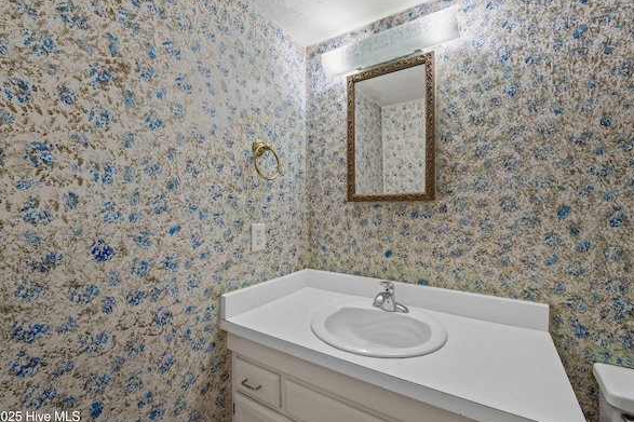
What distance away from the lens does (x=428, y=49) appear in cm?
127

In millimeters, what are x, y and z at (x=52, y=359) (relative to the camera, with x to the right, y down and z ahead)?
(-690, 390, 790)

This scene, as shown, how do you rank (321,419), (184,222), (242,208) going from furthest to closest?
1. (242,208)
2. (184,222)
3. (321,419)

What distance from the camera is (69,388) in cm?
82

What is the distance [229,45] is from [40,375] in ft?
4.17

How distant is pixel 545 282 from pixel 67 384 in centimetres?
155

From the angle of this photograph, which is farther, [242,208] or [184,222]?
[242,208]

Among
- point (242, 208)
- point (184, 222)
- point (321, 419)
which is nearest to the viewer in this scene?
point (321, 419)

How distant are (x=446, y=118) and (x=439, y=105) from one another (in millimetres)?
69

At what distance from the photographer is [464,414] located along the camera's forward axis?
0.69 meters

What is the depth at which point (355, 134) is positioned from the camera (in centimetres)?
147

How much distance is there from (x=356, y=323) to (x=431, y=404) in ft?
1.82

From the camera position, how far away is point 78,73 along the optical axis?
0.83 metres

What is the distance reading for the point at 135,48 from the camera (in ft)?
3.12

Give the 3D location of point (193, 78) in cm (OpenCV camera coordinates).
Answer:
(-47, -51, 111)

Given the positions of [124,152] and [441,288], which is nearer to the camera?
[124,152]

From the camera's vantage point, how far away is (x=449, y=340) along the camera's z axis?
0.98 metres

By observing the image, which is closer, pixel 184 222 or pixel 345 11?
pixel 184 222

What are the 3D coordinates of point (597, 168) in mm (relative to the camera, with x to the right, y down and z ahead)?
(962, -144, 944)

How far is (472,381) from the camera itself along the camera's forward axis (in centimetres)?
75

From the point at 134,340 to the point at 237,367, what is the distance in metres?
0.41

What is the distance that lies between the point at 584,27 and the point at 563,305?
3.24ft

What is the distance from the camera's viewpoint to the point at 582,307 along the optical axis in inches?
38.4
